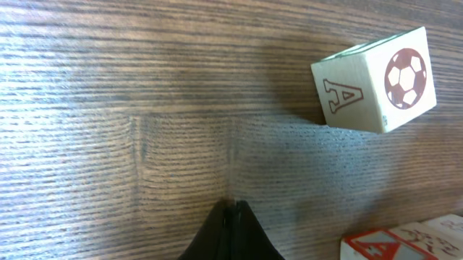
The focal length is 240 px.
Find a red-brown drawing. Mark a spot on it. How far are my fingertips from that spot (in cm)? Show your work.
Where the fingertips would meet: pixel (229, 213), depth ≈ 9.5 cm
Red-brown drawing: pixel (406, 75), depth ≈ 8.3 cm
Forward = object depth - fingertip depth = 8.3 - 9.5 = -1.2 cm
Right of the fingertips ≈ 6.3 cm
Down from the fingertips ≈ -5.3 cm
Straight-line distance = √(forward² + right² + down²) = √((-1.2)² + 6.3² + (-5.3)²) = 8.3 cm
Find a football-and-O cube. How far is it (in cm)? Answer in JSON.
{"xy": [375, 82], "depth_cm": 8.0}
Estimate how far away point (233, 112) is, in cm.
9.6
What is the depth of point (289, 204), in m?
0.110
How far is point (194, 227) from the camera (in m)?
0.097
